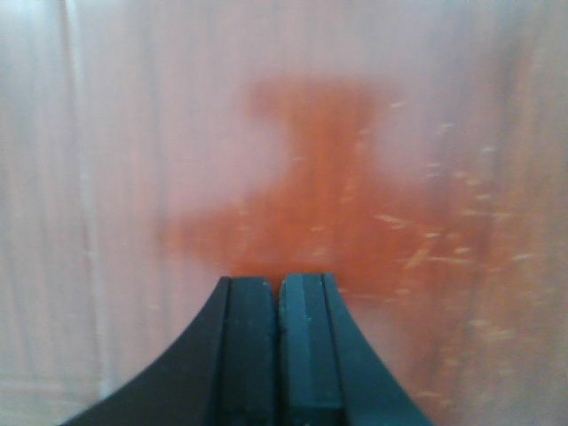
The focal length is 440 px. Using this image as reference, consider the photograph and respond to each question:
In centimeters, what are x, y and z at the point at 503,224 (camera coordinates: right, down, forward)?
(6.6, 0.8, 12.7)

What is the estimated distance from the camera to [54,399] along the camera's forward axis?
152 mm

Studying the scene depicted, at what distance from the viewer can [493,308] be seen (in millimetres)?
134

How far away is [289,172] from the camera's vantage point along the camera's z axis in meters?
0.12

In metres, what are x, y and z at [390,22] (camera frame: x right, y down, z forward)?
(0.030, -0.044, 0.113)

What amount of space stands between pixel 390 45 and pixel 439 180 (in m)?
0.04

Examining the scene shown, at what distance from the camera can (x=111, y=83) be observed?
0.398ft

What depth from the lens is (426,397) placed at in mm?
143

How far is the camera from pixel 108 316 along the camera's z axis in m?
0.14

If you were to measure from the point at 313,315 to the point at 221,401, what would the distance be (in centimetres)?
3.3

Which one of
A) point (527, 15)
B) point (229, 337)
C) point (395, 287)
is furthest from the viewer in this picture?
point (395, 287)

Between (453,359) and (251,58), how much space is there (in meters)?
0.11

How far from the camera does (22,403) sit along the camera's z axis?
15.2cm

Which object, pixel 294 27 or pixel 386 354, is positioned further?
pixel 386 354

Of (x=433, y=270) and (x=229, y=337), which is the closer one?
(x=229, y=337)

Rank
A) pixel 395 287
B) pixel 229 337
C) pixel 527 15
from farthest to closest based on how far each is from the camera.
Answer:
pixel 395 287 → pixel 527 15 → pixel 229 337

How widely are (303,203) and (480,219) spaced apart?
0.05 m

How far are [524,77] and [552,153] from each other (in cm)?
2.2

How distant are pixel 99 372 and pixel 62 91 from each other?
0.301ft

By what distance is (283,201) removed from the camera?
12.7 centimetres

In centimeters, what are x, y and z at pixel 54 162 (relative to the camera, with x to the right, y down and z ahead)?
(-6.4, -0.9, 12.9)

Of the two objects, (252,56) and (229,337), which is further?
(252,56)

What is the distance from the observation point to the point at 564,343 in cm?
13.7
